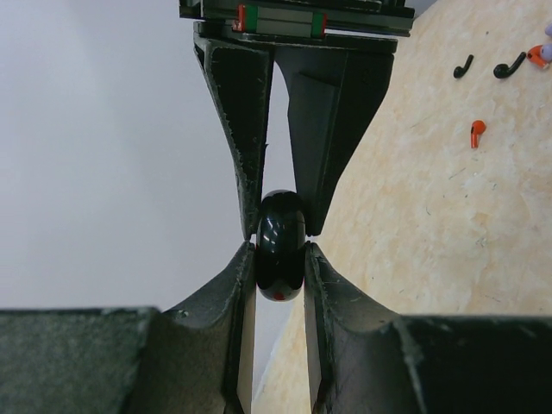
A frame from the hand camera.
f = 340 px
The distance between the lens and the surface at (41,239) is 606 mm.
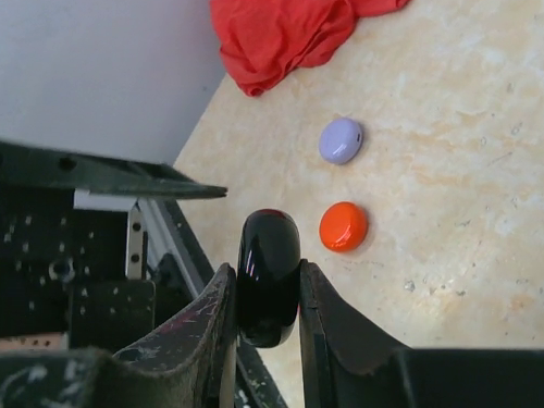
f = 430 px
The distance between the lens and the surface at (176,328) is 89 mm.
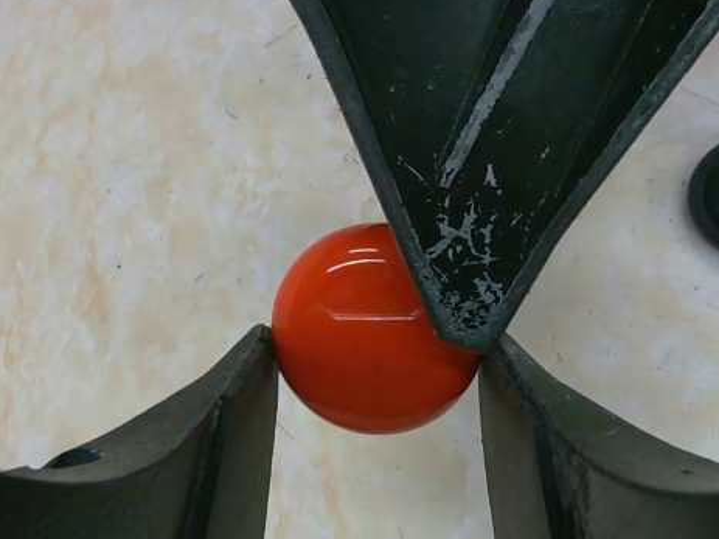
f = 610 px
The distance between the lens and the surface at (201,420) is 91 mm.
